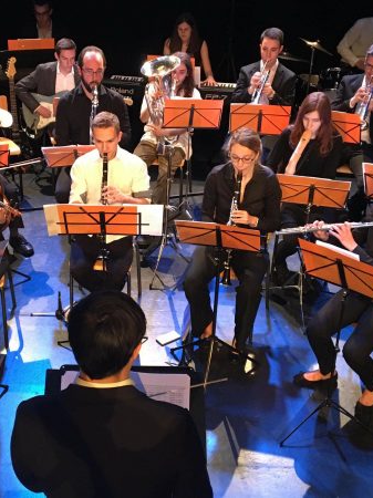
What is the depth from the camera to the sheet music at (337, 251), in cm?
359.4
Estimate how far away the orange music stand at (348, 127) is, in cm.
537.1
